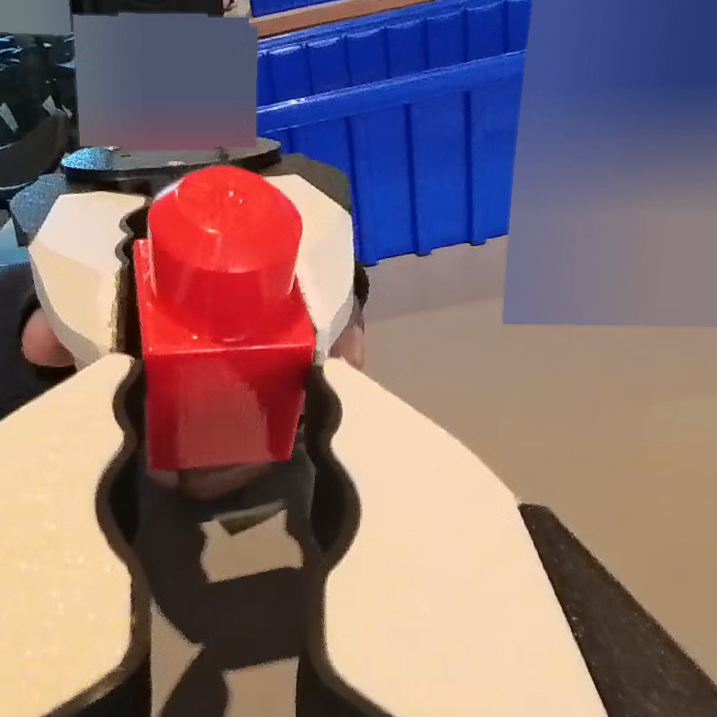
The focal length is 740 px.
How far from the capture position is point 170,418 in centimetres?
13.4

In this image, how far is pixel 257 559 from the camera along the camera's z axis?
0.820 feet

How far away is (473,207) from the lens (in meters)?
0.450

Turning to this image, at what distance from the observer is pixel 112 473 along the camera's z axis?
3.64 inches

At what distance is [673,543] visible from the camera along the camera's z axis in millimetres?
245

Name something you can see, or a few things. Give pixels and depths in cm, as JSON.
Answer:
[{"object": "red block", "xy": [225, 370], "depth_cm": 13.0}]

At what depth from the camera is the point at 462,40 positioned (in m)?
0.647

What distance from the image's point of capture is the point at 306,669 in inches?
2.88

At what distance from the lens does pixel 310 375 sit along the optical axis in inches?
4.93
